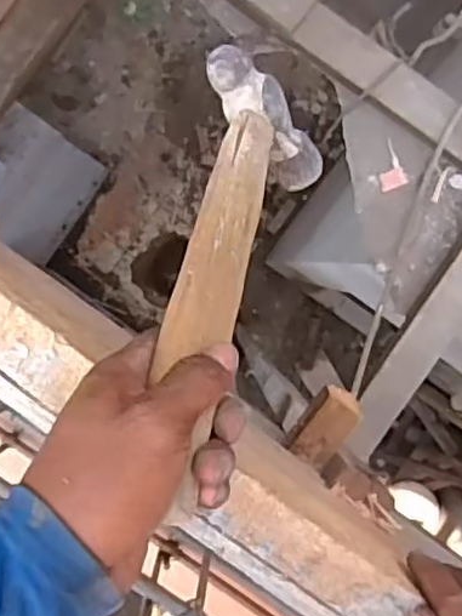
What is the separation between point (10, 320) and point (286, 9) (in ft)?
2.44

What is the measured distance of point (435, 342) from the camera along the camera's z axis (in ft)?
3.34

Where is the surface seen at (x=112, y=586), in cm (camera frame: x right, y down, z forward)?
(-4.8, 11.2, 31.0)

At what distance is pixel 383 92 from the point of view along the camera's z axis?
1034 millimetres

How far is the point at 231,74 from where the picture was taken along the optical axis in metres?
0.46

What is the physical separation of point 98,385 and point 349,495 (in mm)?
409

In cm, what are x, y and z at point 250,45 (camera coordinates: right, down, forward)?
(2.8, -37.9, 108.9)

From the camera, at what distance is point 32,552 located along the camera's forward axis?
0.28 m

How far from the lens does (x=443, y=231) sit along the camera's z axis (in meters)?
1.07

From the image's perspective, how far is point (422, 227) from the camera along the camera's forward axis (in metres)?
1.07

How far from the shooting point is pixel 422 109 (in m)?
1.02

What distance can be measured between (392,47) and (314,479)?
65.1 centimetres

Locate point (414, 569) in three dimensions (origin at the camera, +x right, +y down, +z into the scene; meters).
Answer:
(0.104, 0.148, 0.439)

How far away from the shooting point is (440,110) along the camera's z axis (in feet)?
3.35

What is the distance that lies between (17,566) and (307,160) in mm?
322

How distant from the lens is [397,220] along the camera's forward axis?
1.07m
